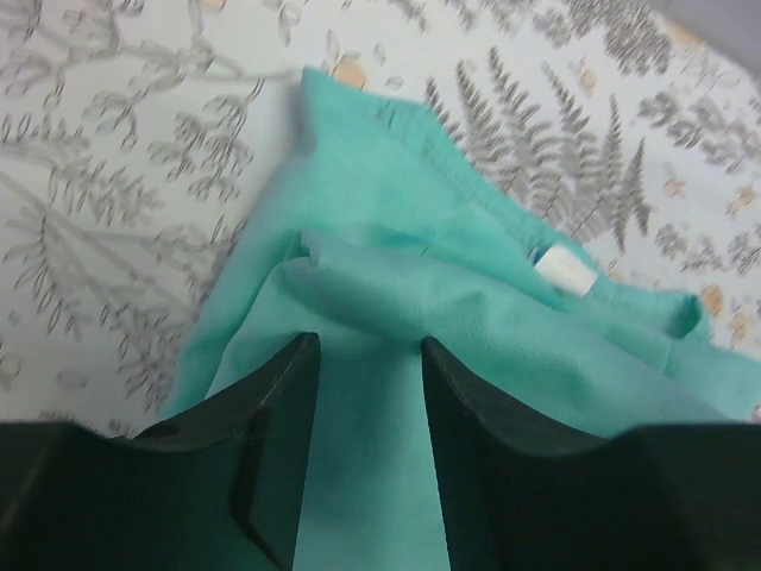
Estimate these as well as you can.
depth of the teal cloth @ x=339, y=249 -> Around 14 centimeters
